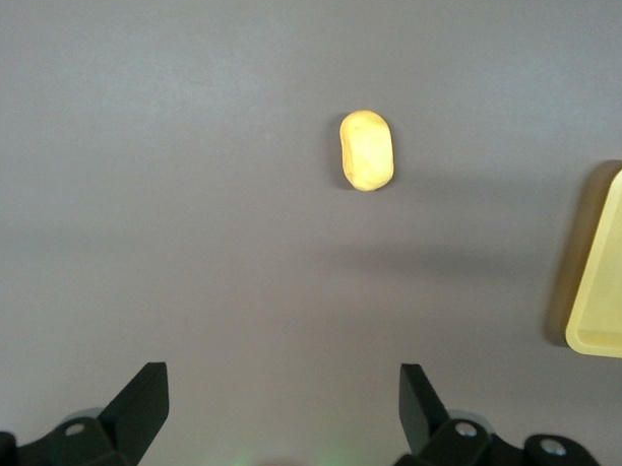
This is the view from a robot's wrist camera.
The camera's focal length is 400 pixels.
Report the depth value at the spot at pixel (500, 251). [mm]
Its depth is about 518 millimeters.

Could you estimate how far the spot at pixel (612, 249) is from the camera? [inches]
It's about 20.1 inches away.

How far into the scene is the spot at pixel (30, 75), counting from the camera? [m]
Approximately 0.486 meters.

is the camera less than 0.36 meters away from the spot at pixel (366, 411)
no

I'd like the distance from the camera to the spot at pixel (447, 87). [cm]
Roughly 47.1 centimeters from the viewpoint.

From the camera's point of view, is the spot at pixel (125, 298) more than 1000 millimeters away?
no

